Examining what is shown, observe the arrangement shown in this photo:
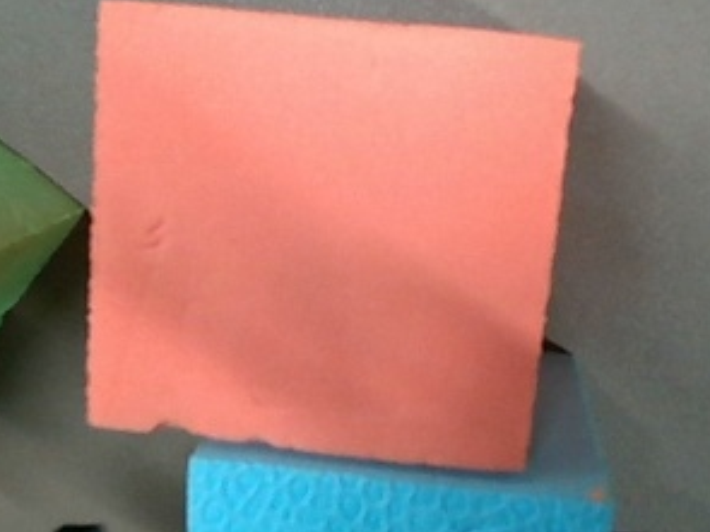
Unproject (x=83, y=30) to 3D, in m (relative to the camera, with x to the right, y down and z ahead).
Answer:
(-0.052, -0.046, 0.182)

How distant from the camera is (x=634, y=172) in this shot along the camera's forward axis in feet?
0.57

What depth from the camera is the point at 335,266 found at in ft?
0.41

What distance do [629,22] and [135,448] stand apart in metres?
0.13

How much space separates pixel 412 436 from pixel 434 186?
35mm

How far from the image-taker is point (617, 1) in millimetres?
168

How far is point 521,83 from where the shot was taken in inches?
4.62

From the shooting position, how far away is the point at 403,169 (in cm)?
12.1

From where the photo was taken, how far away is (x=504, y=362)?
12.6 cm

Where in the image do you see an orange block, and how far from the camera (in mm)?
[323,234], 125 mm

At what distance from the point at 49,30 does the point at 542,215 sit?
0.11m

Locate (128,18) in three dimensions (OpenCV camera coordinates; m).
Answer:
(-0.029, -0.032, 0.122)

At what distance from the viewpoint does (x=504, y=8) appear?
17.1 cm

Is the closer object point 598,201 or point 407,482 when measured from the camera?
point 407,482

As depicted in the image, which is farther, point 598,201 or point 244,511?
point 598,201

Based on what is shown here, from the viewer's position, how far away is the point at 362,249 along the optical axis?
0.12 meters

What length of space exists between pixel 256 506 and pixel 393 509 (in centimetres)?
1.9
